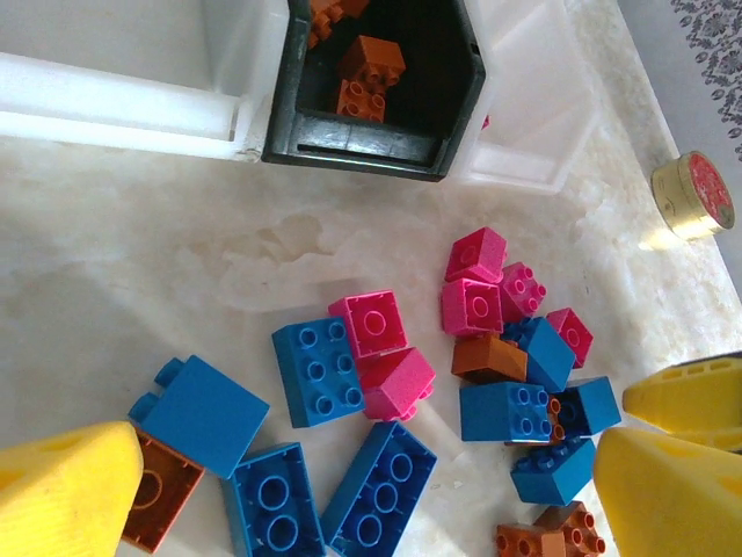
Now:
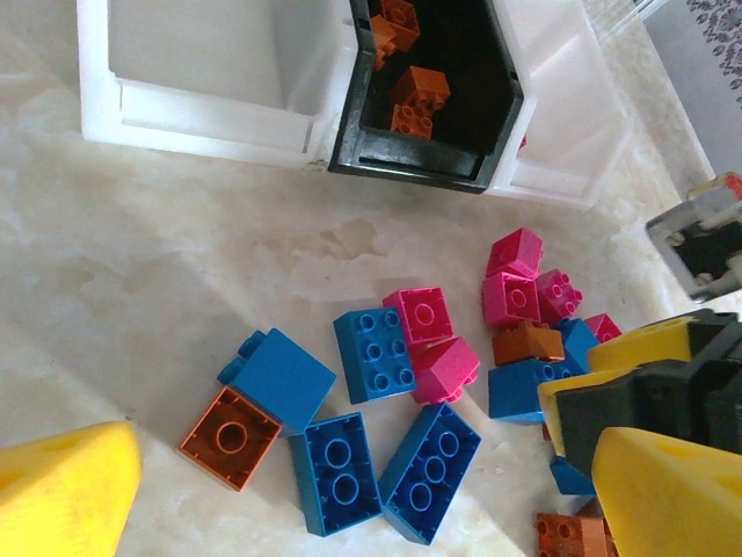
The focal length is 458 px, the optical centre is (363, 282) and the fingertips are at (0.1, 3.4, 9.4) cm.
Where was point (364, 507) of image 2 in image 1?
[305, 549]
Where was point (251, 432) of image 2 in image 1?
[167, 479]
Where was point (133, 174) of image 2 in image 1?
[19, 169]
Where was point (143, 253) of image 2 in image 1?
[32, 267]
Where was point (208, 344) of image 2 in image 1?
[118, 372]
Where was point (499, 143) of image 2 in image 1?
[458, 126]
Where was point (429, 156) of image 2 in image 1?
[380, 141]
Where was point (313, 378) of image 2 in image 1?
[241, 412]
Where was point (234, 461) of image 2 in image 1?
[146, 517]
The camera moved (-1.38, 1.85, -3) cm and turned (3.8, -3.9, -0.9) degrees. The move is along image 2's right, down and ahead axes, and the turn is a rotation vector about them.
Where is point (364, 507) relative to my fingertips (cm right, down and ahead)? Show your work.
Match in image 1: (305, 549)
Lens distortion: small
Without the rotation = (305, 549) rotated by (-3.8, 3.9, 0.9) degrees = (330, 589)
Disparity in y = 589 - 507 = 82 px
Pixels from centre = 589 - 282 = 307 px
Depth = (focal length × move down - pixels from centre × move ahead) / disparity = (458 × 1.85 - 307 × (-3)) / 82 = (847.3 - (-921)) / 82 = 1768.3 / 82 = 21.6 cm
Right of the camera = (x - centre x) × depth / focal length = (364 - 363) × 21.6 / 458 = 0.0 cm
Down from the camera = (y - centre y) × depth / focal length = (507 - 282) × 21.6 / 458 = 10.6 cm
Offset = (right, down, depth) - fingertips = (0.0, 10.6, 21.6) - (0.1, 3.4, 9.4) = (-0.1, 7.2, 12.2) cm
Would closing now pinch that exact spot? no
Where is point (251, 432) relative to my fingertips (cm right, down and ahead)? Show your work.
Match in image 1: (167, 479)
Lens distortion: small
Without the rotation = (167, 479) rotated by (-3.8, 3.9, 0.9) degrees = (194, 507)
Disparity in y = 507 - 432 = 75 px
Pixels from centre = 507 - 282 = 225 px
Depth = (focal length × move down - pixels from centre × move ahead) / disparity = (458 × 1.85 - 225 × (-3)) / 75 = (847.3 - (-675)) / 75 = 1522.3 / 75 = 20.3 cm
Right of the camera = (x - centre x) × depth / focal length = (251 - 363) × 20.3 / 458 = -5.0 cm
Down from the camera = (y - centre y) × depth / focal length = (432 - 282) × 20.3 / 458 = 6.6 cm
Offset = (right, down, depth) - fingertips = (-5.0, 6.6, 20.3) - (0.1, 3.4, 9.4) = (-5.1, 3.2, 10.9) cm
Would closing now pinch that exact spot? no
